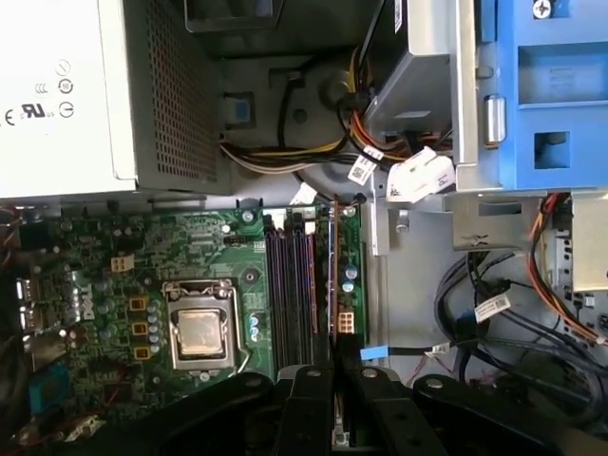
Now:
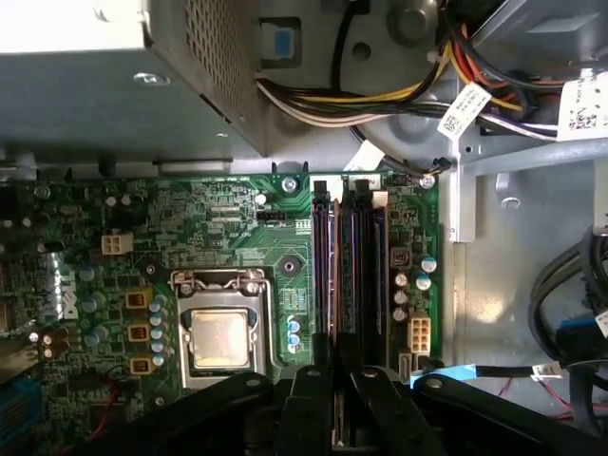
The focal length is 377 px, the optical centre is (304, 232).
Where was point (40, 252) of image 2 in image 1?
[66, 270]
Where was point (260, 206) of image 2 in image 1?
[227, 233]
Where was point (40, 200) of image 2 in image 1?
[65, 232]
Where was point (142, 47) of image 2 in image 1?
[136, 188]
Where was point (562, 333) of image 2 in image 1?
[460, 322]
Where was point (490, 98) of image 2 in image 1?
[383, 155]
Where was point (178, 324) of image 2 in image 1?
[168, 321]
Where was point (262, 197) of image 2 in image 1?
[226, 227]
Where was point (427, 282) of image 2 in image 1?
[351, 286]
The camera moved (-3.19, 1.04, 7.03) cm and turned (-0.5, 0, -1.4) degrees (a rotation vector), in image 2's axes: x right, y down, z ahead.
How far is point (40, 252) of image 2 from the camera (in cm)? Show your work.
Same point in image 1: (66, 270)
Lens distortion: small
With the camera's turn undone = (66, 270) rotated by (0.5, 0, 1.4) degrees = (65, 261)
Parallax in x = 65 − 40 = 25 px
Pixels from centre = 65 − 304 = -239 px
Depth = (focal length × move right − pixels from centre × move ahead) / parallax = (377 × (-3.19) − (-239) × 7.03) / 25 = (-1202.63 − (-1680.17)) / 25 = 477.54 / 25 = 19.1 cm
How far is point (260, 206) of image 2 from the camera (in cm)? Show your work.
Same point in image 1: (227, 233)
Lens distortion: small
With the camera's turn undone = (227, 233) rotated by (0.5, 0, 1.4) degrees = (227, 228)
Parallax in x = 227 − 260 = -33 px
Pixels from centre = 227 − 304 = -77 px
Depth = (focal length × move right − pixels from centre × move ahead) / parallax = (377 × (-3.19) − (-77) × 7.03) / (-33) = (-1202.63 − (-541.31)) / (-33) = -661.32 / (-33) = 20.0 cm
